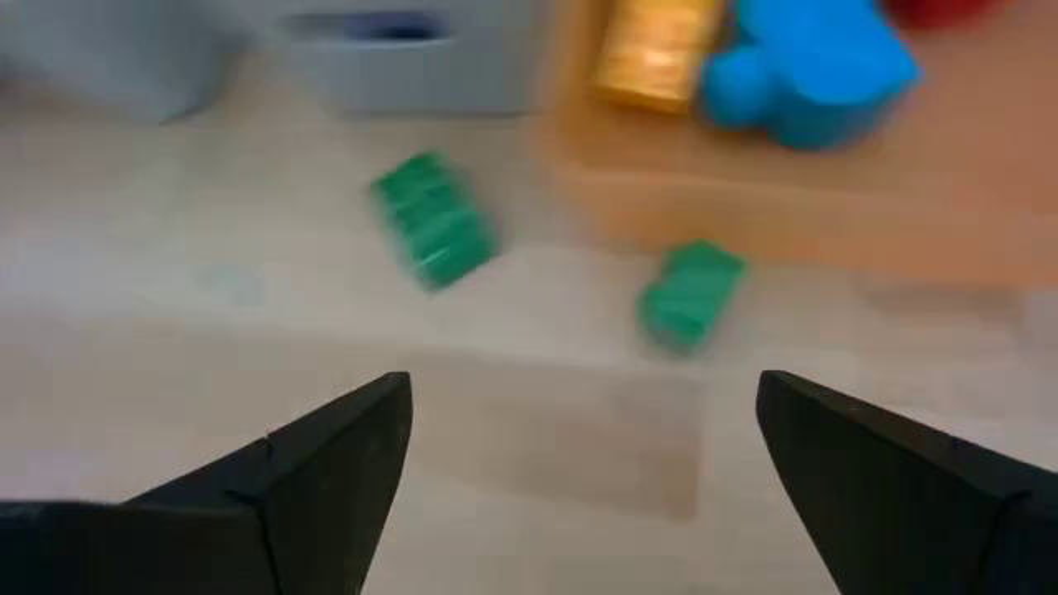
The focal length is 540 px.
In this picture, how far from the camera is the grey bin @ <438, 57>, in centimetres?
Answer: 19.5 centimetres
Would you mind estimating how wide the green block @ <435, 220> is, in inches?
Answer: 1.3 inches
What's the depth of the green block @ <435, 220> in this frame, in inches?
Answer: 8.3 inches
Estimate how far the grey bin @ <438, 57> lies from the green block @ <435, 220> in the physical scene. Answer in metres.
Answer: 0.060 metres
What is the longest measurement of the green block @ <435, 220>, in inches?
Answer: 2.0 inches
